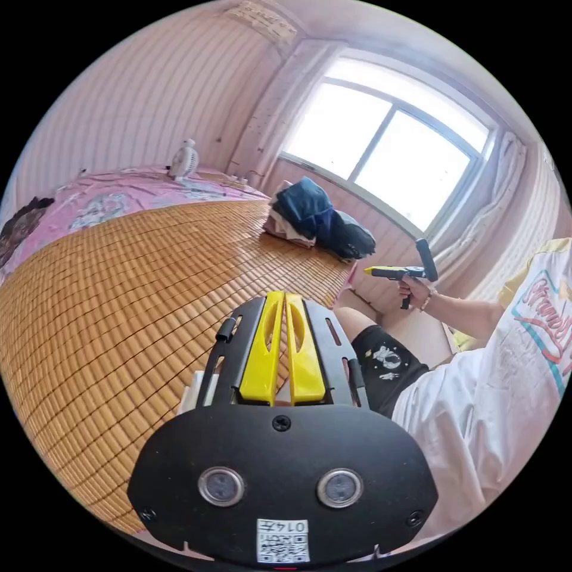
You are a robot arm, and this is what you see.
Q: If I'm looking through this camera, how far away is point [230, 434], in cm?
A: 4.0
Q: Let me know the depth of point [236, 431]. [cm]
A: 4.1
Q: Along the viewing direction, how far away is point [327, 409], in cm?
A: 4.9
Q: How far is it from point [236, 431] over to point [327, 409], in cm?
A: 3.1
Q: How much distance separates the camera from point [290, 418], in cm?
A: 4.7
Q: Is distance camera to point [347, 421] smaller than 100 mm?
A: Yes
